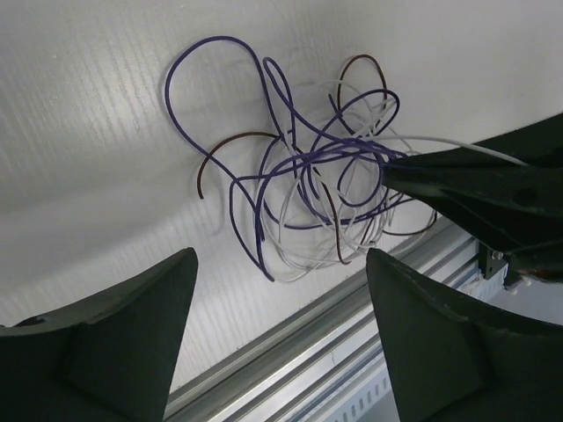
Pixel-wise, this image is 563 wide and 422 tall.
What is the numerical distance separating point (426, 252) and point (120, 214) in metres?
0.279

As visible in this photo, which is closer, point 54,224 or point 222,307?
point 54,224

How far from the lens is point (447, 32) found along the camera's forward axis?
0.256 metres

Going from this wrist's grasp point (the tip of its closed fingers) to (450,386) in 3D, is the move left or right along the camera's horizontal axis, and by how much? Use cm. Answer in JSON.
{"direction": "right", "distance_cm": 4.1}

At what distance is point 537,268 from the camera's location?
0.548 feet

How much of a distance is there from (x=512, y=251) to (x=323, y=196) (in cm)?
11.5

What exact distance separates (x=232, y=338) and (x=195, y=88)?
6.16 inches

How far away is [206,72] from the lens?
0.566 feet

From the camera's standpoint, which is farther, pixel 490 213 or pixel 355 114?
pixel 355 114

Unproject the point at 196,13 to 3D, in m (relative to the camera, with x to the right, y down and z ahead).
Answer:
(-0.035, -0.099, 0.163)

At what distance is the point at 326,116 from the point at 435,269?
21.8 cm

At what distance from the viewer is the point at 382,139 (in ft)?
0.814

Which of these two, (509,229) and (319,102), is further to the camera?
(319,102)

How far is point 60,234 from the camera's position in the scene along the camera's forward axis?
15.9 centimetres

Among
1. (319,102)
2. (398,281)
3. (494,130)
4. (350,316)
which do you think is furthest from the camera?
(494,130)

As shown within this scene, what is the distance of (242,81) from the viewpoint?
183 mm

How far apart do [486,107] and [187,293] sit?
32.3 cm

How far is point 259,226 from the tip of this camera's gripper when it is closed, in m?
0.064

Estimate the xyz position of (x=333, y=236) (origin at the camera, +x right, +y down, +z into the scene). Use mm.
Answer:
(47, 12, 254)

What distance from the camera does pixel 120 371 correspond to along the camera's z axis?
0.272 feet

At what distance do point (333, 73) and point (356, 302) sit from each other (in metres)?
0.186

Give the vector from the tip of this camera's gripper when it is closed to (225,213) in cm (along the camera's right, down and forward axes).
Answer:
(-2.4, -2.2, 5.2)

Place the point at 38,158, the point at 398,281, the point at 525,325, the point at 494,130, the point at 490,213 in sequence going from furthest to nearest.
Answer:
the point at 494,130, the point at 490,213, the point at 38,158, the point at 398,281, the point at 525,325

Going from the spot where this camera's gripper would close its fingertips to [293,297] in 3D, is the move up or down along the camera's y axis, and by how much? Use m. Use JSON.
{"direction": "down", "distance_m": 0.038}

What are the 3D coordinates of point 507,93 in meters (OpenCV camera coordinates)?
(0.232, -0.125, 0.323)

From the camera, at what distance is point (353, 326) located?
29.9cm

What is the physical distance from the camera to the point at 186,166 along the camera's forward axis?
0.181 metres
